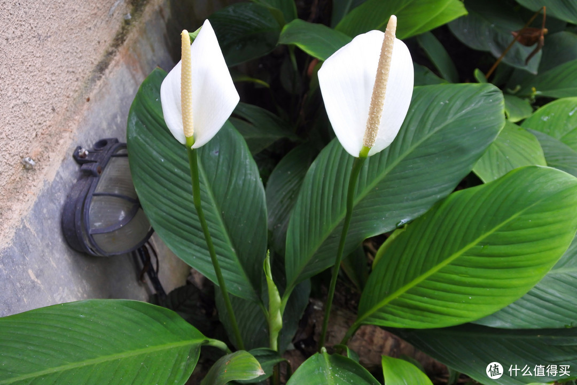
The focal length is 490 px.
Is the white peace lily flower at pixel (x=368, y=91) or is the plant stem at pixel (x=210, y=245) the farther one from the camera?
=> the plant stem
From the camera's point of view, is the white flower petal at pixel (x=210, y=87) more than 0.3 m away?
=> yes
